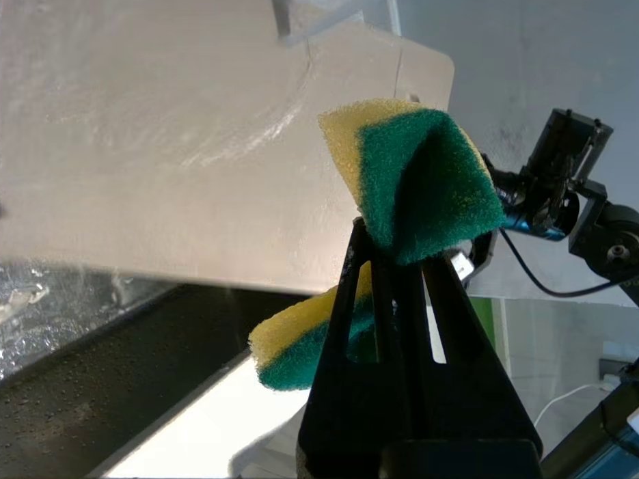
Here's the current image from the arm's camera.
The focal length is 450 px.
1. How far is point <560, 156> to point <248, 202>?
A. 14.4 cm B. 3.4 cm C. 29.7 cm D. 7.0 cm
C
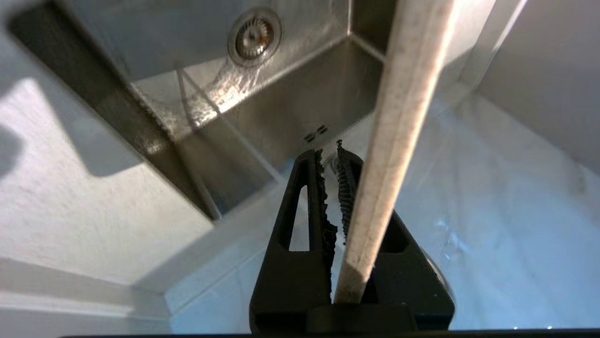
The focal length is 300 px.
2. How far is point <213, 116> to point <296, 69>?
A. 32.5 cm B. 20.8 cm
B
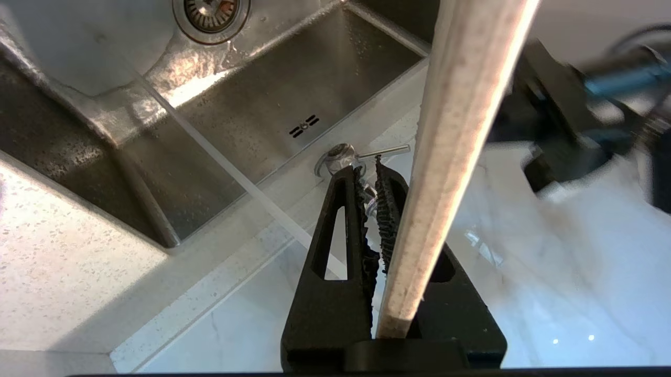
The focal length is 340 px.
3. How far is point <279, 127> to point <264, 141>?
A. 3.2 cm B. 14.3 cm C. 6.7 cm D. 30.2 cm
A
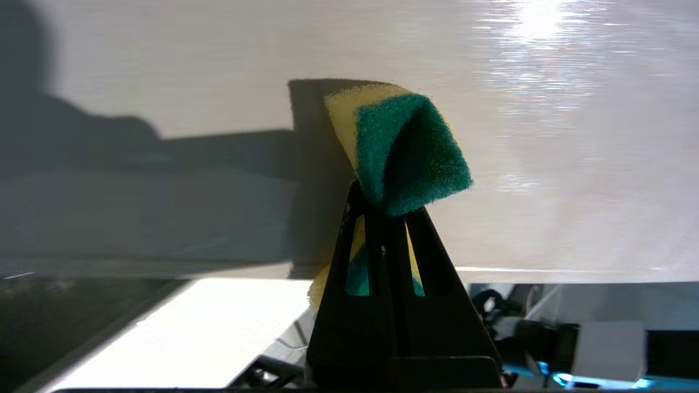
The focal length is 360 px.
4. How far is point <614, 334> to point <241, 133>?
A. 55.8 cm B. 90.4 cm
A
